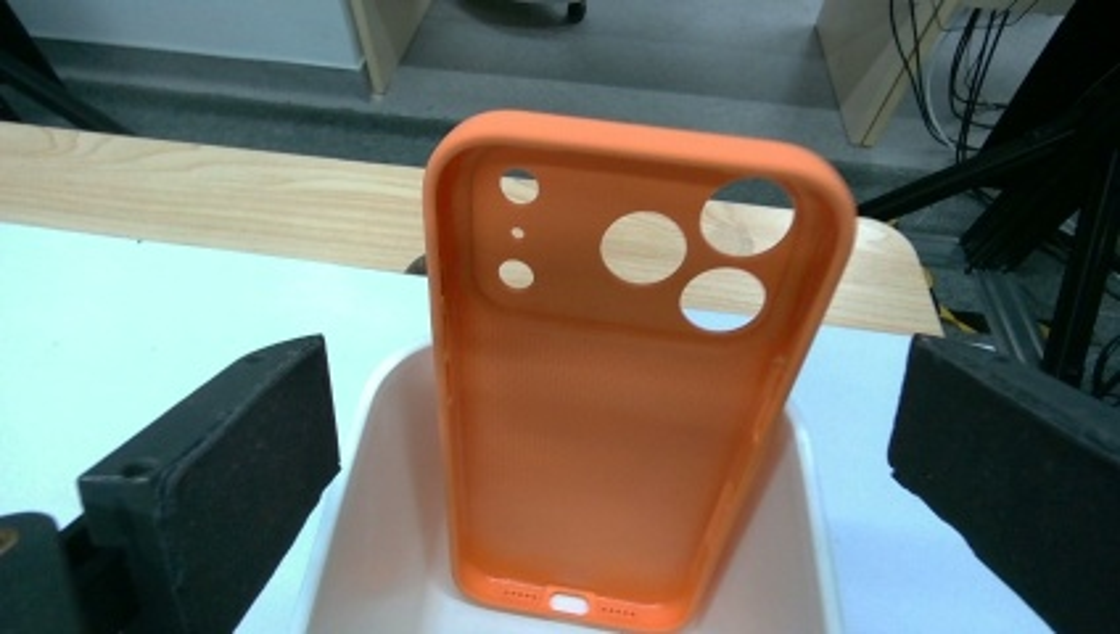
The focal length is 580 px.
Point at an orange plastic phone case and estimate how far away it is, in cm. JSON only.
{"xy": [611, 405], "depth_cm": 12.8}
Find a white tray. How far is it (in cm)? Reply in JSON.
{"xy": [379, 587], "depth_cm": 13.6}
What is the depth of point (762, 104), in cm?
142.5
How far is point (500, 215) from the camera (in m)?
0.10
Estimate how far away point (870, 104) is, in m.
1.28
